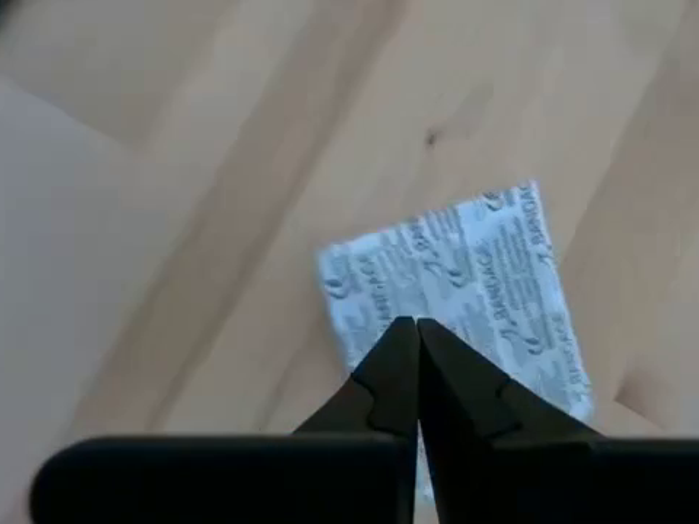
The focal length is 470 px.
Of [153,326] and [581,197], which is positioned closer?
[153,326]

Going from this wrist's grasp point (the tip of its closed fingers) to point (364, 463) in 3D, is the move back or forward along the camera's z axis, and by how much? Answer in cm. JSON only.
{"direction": "back", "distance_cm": 7.5}

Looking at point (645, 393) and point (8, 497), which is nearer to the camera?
point (8, 497)

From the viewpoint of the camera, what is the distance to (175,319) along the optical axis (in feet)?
0.47

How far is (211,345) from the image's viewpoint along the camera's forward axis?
0.15 m

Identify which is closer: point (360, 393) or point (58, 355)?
point (360, 393)

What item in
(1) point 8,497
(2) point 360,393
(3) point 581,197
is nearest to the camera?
(2) point 360,393

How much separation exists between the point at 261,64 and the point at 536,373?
0.14 meters

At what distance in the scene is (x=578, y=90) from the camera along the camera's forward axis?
0.551 feet

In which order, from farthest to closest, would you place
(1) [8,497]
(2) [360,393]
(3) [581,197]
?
(3) [581,197] → (1) [8,497] → (2) [360,393]

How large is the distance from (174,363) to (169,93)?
80 mm

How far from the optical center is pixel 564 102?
0.17m

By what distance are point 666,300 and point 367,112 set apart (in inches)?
5.38

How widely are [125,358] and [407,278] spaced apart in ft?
0.29

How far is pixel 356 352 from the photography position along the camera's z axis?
15.3 cm

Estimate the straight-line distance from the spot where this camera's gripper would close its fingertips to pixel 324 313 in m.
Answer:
0.05

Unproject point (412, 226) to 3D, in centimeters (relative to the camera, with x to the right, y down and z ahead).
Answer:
(2.1, -1.2, 15.6)

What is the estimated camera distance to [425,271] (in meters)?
0.16

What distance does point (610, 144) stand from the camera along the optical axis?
0.17 m

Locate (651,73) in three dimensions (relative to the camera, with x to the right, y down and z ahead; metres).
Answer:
(0.116, -0.072, 0.174)

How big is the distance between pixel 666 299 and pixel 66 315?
209 mm

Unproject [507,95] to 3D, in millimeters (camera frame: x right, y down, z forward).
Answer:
(56, -58, 162)

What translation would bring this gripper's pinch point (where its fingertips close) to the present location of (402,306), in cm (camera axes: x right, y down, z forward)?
(0.1, -0.4, 4.7)

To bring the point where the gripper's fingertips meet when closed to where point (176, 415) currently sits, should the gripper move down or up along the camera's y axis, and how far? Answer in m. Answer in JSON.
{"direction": "down", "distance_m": 0.028}

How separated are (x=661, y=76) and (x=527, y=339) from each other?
11.5cm

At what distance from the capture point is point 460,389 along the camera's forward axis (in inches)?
2.79

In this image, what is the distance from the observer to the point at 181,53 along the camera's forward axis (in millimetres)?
143
